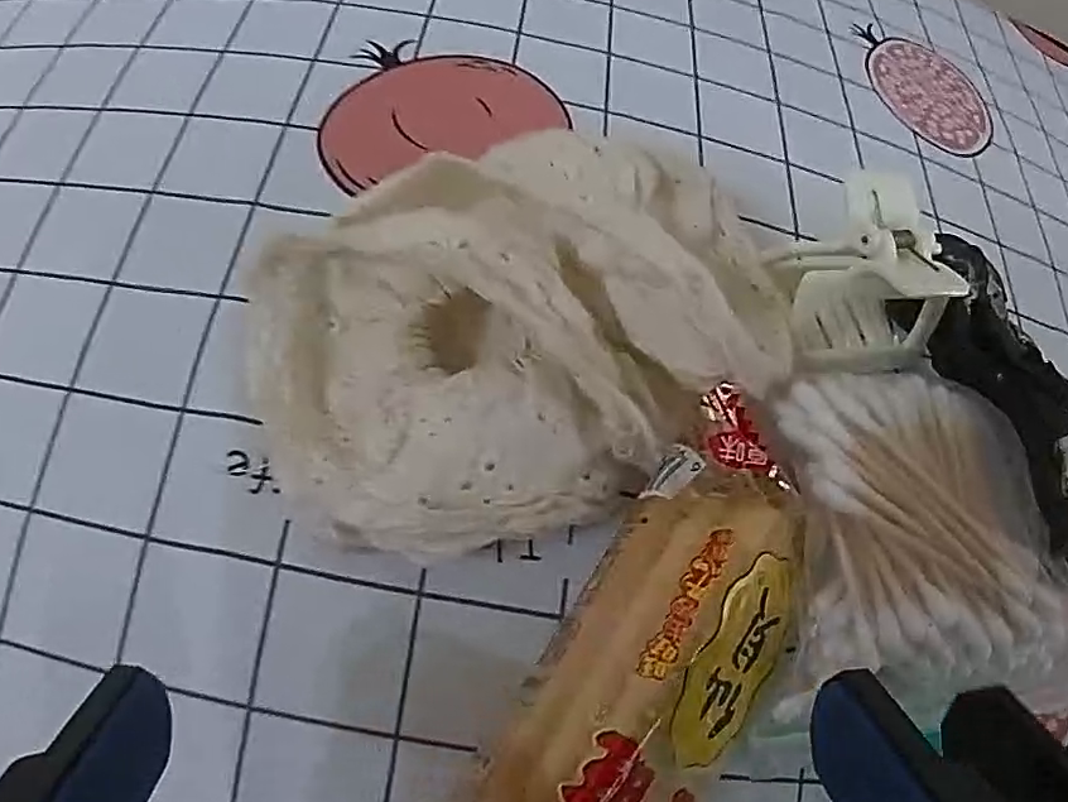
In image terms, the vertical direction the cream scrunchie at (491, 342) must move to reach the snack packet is down.
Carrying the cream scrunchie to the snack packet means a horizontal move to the right in the frame.
